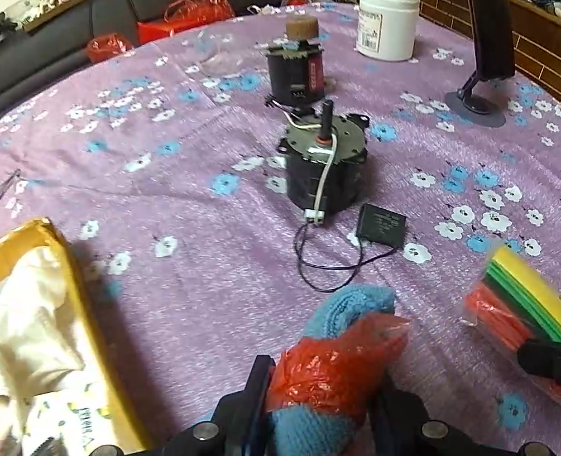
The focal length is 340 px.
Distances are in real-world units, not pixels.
Input: dist the spot at <284, 416> to the spot at <456, 272>? No need to be exact. Tell me briefly.
Output: Just about 18 centimetres.
Input: dist the spot at <91, 225> to the spot at <546, 311>? No need to be exact. Tell me briefly.
Output: Just about 33 centimetres.
Input: dist the spot at <461, 135> to the spot at <183, 5>? No need to be exact. Tell me briefly.
Output: Just about 106 centimetres.
